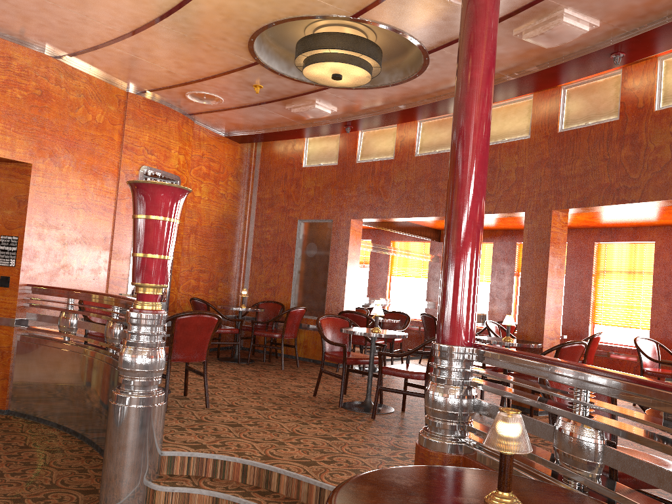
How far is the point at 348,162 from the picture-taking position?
8189 millimetres

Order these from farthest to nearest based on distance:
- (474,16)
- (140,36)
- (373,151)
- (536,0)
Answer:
(373,151)
(140,36)
(536,0)
(474,16)

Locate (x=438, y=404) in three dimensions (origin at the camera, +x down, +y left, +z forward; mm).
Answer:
(739, -525, 2976)

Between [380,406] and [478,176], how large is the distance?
3.07 meters

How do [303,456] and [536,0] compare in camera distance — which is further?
[536,0]

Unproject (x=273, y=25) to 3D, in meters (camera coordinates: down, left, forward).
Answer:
(-1.93, 0.51, 4.78)

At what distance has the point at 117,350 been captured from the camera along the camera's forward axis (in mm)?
4740

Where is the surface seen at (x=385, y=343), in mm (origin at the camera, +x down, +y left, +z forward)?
(1109, -658, 7733)

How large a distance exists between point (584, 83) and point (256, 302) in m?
5.45

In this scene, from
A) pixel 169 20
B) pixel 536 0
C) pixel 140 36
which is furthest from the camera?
pixel 140 36

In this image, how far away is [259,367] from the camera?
741cm

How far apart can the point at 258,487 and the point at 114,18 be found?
397 centimetres

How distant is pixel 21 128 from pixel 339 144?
4120 millimetres

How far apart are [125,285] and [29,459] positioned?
2700 mm

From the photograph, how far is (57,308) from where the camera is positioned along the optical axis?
552 cm

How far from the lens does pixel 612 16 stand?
4.19m

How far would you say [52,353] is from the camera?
543cm

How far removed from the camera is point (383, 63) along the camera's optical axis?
5.92 meters

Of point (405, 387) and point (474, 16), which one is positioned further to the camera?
point (405, 387)

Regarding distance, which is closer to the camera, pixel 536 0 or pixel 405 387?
pixel 536 0

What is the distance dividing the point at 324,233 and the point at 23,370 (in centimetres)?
424

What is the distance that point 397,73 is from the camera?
583 centimetres

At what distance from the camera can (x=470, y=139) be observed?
3.05m
